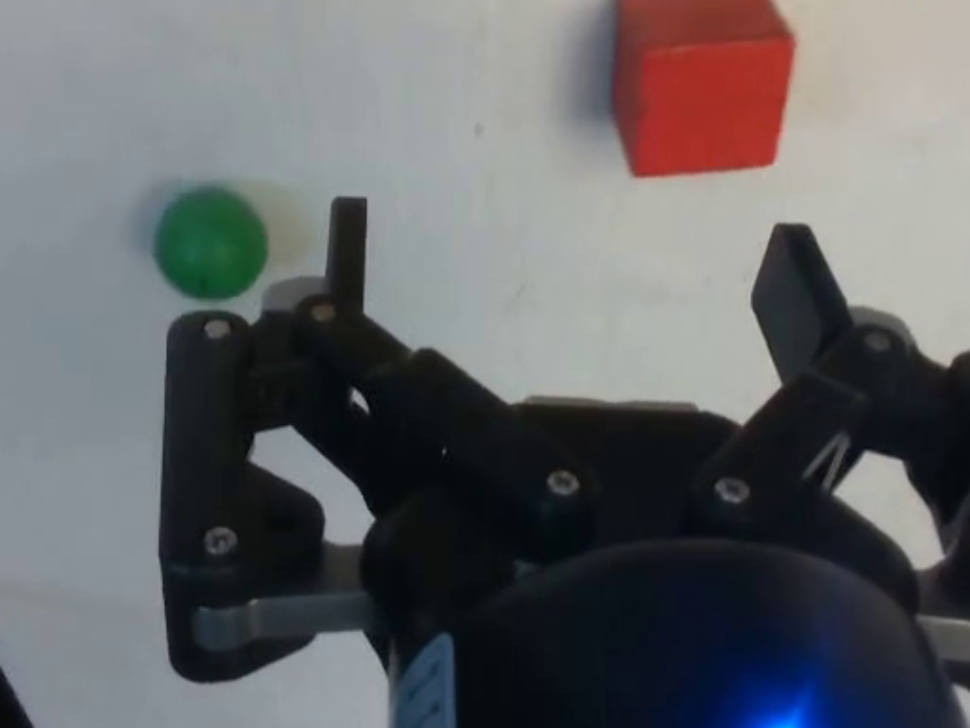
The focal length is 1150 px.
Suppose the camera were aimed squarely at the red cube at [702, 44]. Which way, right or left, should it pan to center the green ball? left
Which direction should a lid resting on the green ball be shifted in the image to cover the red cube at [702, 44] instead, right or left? right
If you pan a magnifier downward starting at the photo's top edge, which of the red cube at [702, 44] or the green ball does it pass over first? the red cube
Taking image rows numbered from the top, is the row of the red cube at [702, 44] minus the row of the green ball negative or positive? negative
